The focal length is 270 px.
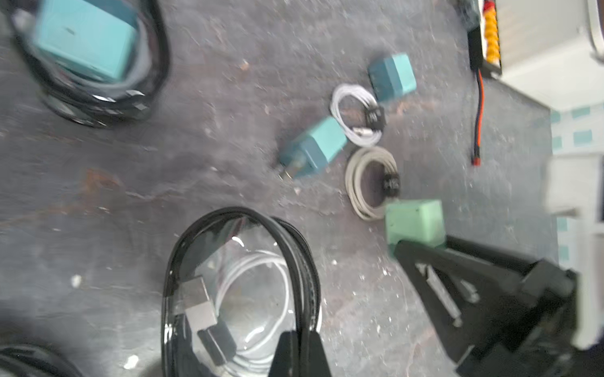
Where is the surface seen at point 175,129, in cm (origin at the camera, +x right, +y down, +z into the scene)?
(-9.4, -4.1, 19.9)

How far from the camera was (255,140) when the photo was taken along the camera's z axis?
0.232 m

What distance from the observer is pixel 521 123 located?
0.539m

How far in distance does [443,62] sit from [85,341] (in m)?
0.497

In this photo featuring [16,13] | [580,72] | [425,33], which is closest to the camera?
[16,13]

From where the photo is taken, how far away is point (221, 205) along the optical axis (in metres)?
0.211

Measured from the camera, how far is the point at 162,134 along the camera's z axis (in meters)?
0.194

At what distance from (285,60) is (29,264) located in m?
0.235

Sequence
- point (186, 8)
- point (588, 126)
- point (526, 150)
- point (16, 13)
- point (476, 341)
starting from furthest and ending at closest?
point (588, 126) → point (526, 150) → point (186, 8) → point (476, 341) → point (16, 13)

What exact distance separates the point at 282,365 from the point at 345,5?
1.111ft

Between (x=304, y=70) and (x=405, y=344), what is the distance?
0.982 feet

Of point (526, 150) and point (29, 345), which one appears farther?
point (526, 150)

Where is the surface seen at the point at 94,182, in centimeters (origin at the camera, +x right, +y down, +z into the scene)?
(-13.3, -0.4, 17.0)

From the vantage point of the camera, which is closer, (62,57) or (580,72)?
(62,57)

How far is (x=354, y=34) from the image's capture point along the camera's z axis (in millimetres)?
312

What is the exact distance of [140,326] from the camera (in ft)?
0.570

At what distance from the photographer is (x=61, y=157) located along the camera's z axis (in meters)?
0.162

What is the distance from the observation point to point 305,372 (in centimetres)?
7.3

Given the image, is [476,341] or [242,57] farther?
[242,57]

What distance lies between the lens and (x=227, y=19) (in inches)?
9.11

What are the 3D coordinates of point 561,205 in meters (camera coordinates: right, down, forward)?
(0.134, 0.008, 0.142)

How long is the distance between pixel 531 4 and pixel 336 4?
0.367m
